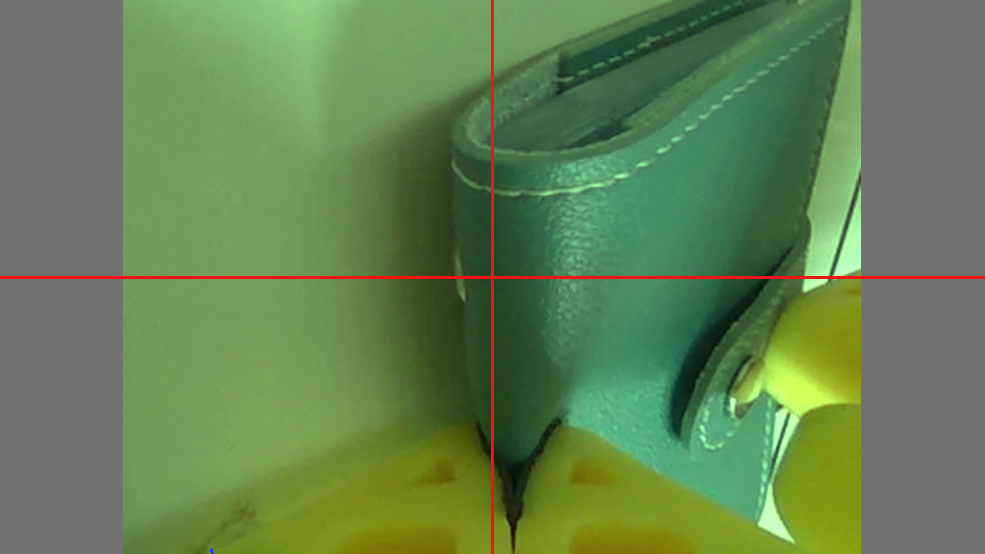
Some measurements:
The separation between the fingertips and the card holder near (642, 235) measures 33 mm.
